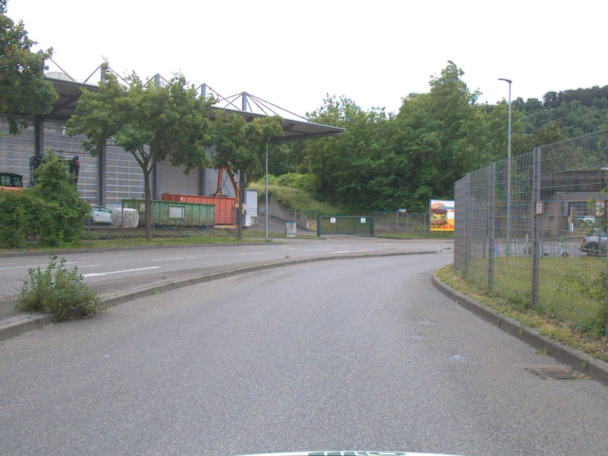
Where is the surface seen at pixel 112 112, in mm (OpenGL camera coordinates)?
(-9870, 5667, -31936)

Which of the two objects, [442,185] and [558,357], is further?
[442,185]

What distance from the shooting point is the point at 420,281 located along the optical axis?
56.6 feet

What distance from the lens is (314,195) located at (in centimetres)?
7491

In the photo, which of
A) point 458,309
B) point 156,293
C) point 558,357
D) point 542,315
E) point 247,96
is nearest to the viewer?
point 558,357

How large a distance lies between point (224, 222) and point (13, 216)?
29185 millimetres

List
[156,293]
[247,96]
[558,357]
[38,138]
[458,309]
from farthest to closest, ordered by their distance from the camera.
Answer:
1. [247,96]
2. [38,138]
3. [156,293]
4. [458,309]
5. [558,357]

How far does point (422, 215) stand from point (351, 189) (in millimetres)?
11046

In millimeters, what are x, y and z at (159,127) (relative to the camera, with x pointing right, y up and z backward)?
(-7235, 4797, -31076)

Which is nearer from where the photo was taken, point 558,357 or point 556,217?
point 558,357

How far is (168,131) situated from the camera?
34.1 metres

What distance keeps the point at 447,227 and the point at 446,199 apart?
7.07 metres

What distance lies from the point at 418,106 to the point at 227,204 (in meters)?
24.5

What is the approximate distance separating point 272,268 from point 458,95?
49.6m

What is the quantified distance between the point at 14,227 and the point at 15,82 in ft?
19.1

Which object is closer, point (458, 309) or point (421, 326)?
point (421, 326)

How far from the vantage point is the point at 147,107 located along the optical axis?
30.1 metres

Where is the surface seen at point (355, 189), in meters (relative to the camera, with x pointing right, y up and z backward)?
(5.67, 4.03, -67.29)

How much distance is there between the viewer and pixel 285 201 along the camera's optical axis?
6954cm

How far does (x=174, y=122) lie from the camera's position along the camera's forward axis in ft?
101

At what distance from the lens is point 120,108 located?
3142 centimetres

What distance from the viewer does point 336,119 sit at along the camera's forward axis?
6885 centimetres

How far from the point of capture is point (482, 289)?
12.5m
